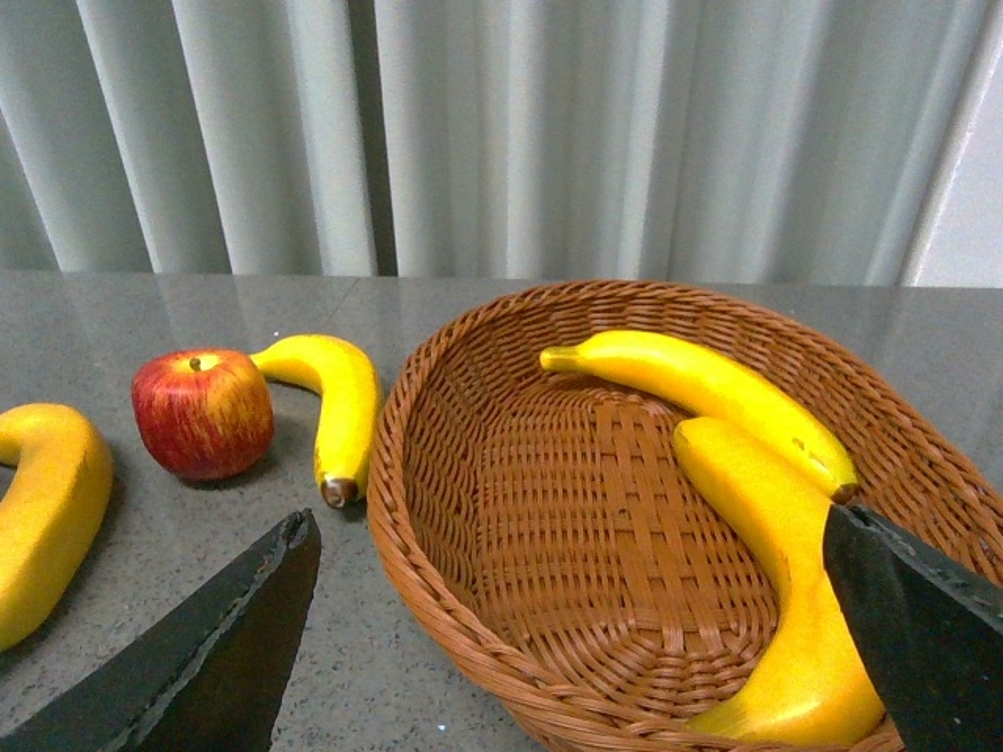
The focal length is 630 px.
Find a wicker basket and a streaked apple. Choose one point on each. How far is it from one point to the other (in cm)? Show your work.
Wicker basket: at (544, 539), depth: about 30.1 cm
Streaked apple: at (199, 400), depth: about 32.5 cm
Difference across the image: about 19.1 cm
Depth difference = 32.5 - 30.1 = 2.4 cm
Straight-line distance = sqrt(difference across the image^2 + depth difference^2) = sqrt(19.1^2 + 2.4^2) = 19.3 cm
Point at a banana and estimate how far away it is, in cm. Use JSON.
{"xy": [54, 505], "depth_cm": 29.1}
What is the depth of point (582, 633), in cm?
25.6
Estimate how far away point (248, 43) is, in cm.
56.7
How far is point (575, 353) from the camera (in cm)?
39.9
